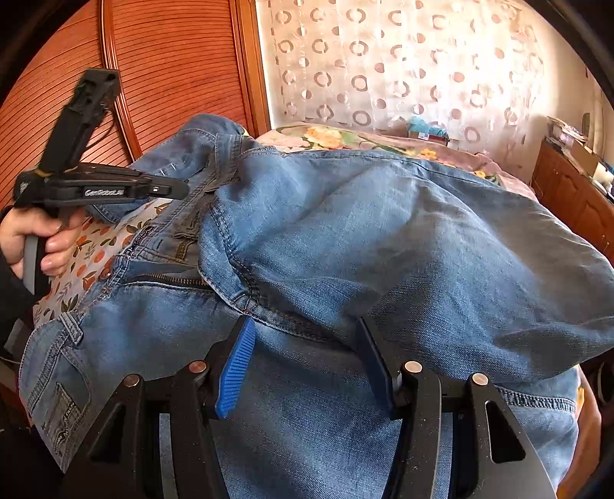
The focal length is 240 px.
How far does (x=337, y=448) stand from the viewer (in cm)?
9.4

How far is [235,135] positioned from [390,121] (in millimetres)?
1751

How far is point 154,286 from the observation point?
178 mm

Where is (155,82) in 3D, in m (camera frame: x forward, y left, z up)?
(0.574, 0.565, 0.674)

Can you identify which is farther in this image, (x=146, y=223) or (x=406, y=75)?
(x=406, y=75)

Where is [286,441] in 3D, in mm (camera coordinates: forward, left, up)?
(97, 10, -91)

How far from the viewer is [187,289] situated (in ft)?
0.573

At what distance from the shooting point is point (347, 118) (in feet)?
5.732

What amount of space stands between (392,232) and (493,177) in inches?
44.17

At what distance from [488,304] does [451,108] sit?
191.2 centimetres

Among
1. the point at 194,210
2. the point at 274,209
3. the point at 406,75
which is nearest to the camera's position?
the point at 274,209

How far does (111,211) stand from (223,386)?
0.376m

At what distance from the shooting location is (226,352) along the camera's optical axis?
8.6 cm

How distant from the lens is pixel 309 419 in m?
0.107

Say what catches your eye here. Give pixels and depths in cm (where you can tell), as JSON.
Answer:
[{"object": "jeans", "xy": [384, 250], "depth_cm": 17.3}, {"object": "ribbed wooden panel", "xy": [173, 69]}]

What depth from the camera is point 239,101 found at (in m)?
1.029

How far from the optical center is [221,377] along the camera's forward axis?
7.2 cm

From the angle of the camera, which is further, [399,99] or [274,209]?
[399,99]
